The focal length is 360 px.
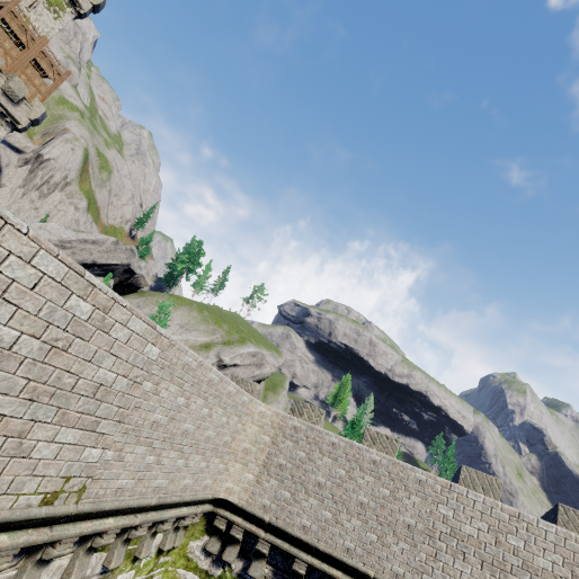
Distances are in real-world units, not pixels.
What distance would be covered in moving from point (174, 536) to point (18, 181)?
65879 millimetres

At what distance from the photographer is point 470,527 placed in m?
8.14

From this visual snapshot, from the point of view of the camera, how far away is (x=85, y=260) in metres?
44.0

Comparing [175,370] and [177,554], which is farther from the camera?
[177,554]

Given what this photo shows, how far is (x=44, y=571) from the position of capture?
523cm

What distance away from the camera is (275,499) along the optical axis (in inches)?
361

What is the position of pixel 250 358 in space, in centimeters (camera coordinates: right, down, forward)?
(-563, 1025, 5265)

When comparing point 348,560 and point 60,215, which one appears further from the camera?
point 60,215

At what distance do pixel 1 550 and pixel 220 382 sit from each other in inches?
162

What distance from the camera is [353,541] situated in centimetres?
844

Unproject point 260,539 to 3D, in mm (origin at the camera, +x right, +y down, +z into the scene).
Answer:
(-715, 6299, 8960)

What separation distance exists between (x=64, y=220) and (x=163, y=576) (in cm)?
6317

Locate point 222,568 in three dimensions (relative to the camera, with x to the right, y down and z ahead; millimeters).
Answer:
(-1703, 7139, 9101)

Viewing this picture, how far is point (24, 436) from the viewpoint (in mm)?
3801

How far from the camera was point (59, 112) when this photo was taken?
68.4 metres

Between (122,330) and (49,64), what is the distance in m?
44.1

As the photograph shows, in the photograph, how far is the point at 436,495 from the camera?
856cm

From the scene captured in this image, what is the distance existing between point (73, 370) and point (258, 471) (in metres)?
6.89

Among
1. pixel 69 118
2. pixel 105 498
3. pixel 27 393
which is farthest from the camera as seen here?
pixel 69 118

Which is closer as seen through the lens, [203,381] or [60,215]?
[203,381]

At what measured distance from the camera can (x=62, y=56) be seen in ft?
249

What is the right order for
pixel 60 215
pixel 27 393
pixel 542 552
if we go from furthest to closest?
pixel 60 215 > pixel 542 552 > pixel 27 393

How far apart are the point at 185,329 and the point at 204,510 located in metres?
42.1
